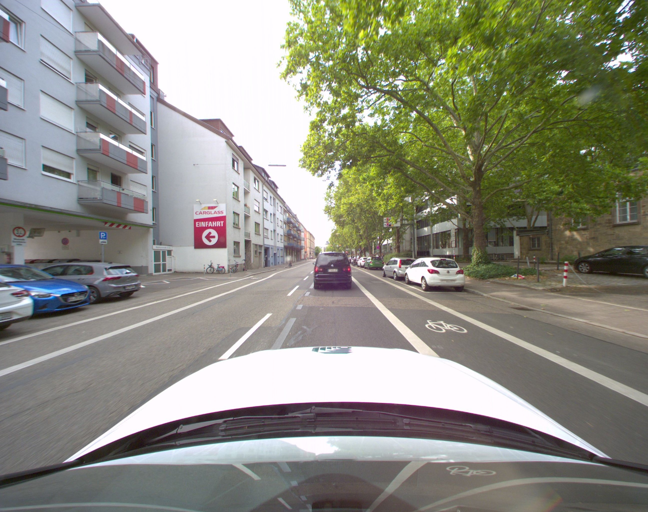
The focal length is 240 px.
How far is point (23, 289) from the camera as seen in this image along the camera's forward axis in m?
5.44

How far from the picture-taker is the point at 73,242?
19226mm

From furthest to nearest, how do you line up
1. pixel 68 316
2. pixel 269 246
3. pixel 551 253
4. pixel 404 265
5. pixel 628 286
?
pixel 269 246 → pixel 551 253 → pixel 404 265 → pixel 628 286 → pixel 68 316

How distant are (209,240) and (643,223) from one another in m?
34.7

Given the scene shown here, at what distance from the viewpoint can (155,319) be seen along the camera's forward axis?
6093 mm

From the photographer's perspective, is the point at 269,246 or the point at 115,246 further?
the point at 269,246

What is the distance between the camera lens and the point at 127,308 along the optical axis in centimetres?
790

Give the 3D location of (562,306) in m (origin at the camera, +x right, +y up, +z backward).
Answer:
(6.88, -1.51, -7.14)

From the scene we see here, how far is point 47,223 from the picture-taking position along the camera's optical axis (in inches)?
613

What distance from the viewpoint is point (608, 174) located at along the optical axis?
575 inches

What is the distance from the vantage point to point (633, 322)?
5.44 meters

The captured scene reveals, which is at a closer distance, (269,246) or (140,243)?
(140,243)

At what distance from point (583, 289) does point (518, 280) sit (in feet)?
9.26

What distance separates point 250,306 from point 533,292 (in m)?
10.2

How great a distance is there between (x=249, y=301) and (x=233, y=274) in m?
14.5

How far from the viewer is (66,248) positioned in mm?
19200

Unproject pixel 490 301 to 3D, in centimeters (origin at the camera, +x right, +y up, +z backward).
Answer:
(551, -158, -827)

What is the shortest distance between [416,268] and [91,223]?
1990 centimetres

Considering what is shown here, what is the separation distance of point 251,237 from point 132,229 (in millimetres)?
11760

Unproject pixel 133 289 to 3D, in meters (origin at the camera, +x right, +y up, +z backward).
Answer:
(-7.85, -1.39, -9.75)

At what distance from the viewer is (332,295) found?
929 cm

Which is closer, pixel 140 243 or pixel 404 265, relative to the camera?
pixel 404 265

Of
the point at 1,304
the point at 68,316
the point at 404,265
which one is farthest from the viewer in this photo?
the point at 404,265
